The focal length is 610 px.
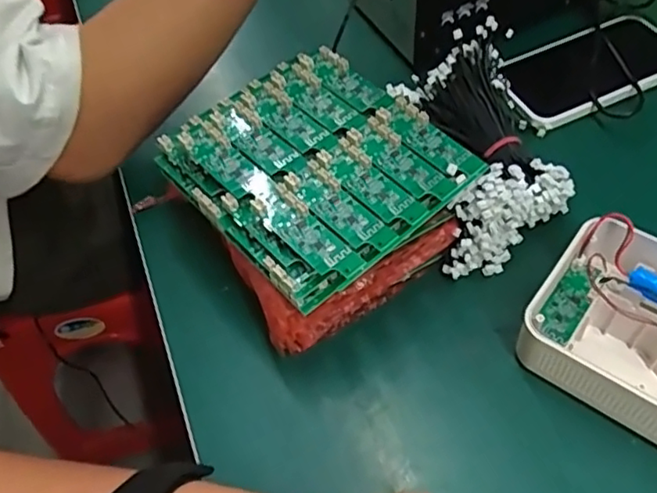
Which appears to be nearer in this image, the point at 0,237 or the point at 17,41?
the point at 17,41

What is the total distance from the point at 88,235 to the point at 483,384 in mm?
402

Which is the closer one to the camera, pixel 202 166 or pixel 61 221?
pixel 202 166

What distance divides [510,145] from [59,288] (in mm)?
506

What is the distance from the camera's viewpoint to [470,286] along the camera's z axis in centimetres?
39.1

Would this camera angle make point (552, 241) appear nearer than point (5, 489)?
No

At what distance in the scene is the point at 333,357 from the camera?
372mm

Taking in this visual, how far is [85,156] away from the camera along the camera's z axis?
40.9 centimetres

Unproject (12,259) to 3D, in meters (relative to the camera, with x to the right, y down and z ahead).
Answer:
(-0.310, 0.013, 0.596)

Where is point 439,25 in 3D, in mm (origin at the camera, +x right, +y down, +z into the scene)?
(90, -178, 489)

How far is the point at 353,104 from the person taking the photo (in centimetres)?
37.9

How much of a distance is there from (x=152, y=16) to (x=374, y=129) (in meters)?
0.159

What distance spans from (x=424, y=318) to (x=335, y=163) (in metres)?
0.112

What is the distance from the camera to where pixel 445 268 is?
1.268ft

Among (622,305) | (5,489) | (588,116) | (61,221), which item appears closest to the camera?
(5,489)

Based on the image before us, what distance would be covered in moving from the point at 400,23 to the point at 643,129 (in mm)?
205

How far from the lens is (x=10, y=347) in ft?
2.389

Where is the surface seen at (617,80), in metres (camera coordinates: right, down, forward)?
(0.224, -0.129, 0.470)

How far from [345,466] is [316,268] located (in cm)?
10.9

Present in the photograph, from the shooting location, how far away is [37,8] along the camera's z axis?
394mm

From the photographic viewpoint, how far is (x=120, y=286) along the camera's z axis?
2.336 ft

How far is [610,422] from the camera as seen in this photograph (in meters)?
0.333

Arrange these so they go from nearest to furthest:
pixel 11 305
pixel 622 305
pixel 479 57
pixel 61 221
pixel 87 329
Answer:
pixel 622 305 → pixel 479 57 → pixel 61 221 → pixel 11 305 → pixel 87 329
